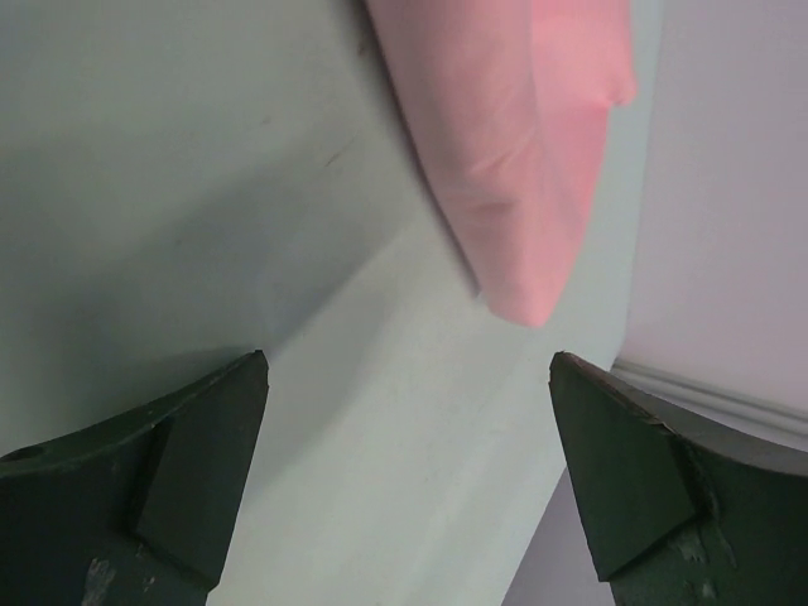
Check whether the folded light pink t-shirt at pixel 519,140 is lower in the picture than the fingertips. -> No.
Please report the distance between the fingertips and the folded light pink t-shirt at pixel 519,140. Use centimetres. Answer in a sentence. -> Measured from the fingertips, the folded light pink t-shirt at pixel 519,140 is 9 centimetres away.
